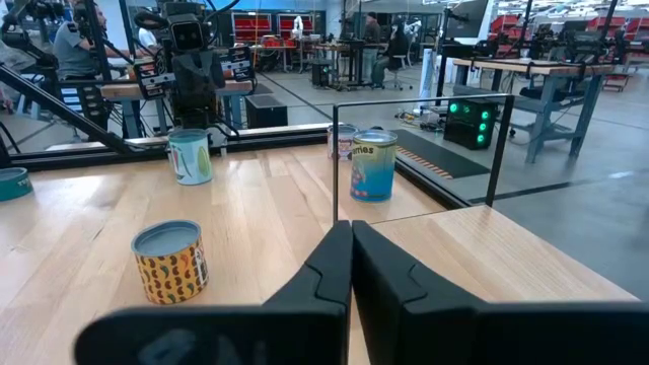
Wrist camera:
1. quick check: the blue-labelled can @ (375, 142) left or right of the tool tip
right
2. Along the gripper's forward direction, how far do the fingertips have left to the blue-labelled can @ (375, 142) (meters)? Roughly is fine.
0.37 m
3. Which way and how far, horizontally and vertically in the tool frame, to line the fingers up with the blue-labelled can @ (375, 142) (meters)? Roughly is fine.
right 0.06 m, down 0.06 m
